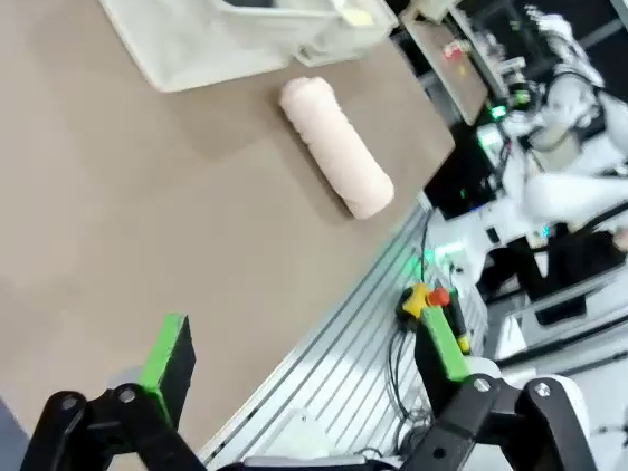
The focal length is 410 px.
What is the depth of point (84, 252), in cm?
30.5
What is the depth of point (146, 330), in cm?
31.8
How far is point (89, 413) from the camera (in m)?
0.09
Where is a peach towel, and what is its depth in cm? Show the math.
Position in the image: (350, 169)
Endpoints: (294, 79), (378, 210)
Apparent size = √((378 - 294)² + (210 - 79)²) = 156 px
Physical size ≈ 21.7 cm
Depth = focal length · physical size / apparent size = 410 · 21.7 / 156 = 57.0 cm
